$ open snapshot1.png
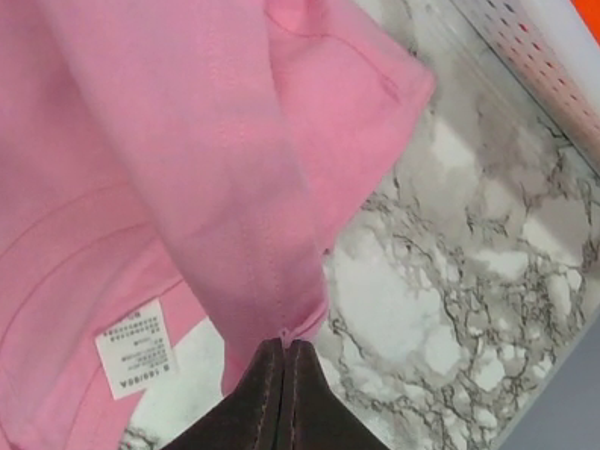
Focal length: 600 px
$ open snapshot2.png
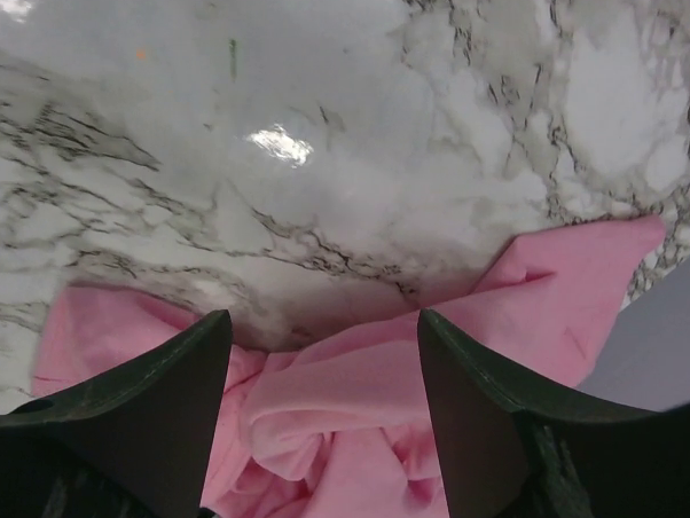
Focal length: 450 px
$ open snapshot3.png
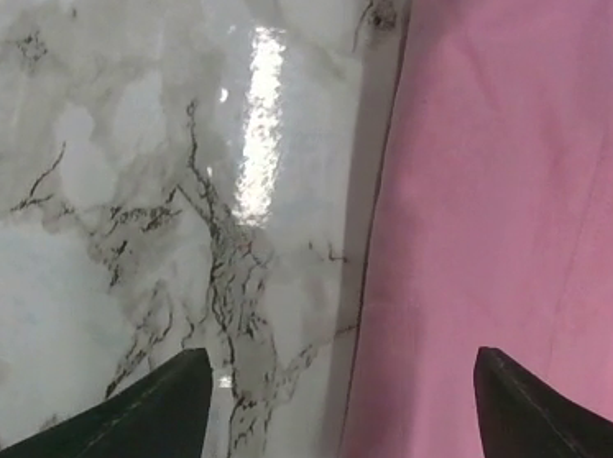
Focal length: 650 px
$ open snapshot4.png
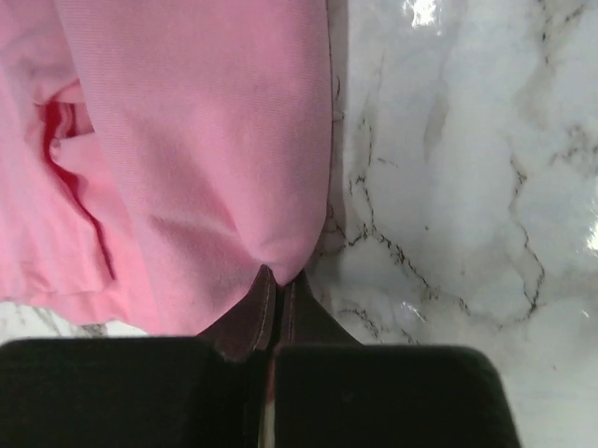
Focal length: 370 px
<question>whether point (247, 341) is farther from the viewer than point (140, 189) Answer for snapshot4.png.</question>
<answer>no</answer>
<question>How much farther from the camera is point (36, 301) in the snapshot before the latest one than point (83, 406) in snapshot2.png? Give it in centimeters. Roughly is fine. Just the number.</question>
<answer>10</answer>
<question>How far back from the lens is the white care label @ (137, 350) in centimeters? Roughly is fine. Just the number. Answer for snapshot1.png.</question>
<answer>27</answer>
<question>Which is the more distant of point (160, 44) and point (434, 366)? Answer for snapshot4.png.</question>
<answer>point (160, 44)</answer>
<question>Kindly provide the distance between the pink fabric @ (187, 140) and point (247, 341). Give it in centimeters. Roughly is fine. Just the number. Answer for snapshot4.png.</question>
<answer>9</answer>
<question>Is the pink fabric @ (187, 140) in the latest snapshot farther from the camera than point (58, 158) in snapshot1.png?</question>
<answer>no</answer>
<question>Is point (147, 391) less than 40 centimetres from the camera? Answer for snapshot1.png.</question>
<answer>yes</answer>
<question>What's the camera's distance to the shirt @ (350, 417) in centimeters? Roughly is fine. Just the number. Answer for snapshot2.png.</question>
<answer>19</answer>
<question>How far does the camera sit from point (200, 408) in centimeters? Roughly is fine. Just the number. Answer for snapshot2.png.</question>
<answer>11</answer>
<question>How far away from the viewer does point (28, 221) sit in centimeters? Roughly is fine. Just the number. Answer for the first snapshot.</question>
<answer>24</answer>
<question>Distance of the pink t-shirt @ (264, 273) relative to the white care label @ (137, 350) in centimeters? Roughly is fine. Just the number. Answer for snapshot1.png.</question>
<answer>11</answer>
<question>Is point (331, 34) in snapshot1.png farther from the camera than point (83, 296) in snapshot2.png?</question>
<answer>yes</answer>
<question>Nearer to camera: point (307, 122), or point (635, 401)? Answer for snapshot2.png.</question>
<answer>point (307, 122)</answer>
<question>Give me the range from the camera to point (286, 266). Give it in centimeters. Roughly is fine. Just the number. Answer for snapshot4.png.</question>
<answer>14</answer>
